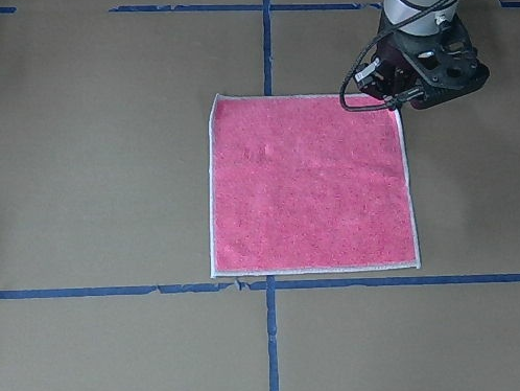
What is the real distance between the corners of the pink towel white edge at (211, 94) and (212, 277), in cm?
24.1
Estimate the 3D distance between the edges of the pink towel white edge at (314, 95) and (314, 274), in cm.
23.8
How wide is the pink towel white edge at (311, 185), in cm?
24.9
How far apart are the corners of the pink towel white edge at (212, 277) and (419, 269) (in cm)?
24.2
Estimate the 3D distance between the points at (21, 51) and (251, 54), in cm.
30.2
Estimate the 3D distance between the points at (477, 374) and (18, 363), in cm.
50.6
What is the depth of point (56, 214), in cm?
85.6
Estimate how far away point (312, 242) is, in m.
0.85
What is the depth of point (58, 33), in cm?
96.5
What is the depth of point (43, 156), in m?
0.89
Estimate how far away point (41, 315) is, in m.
0.81
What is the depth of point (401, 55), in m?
0.78
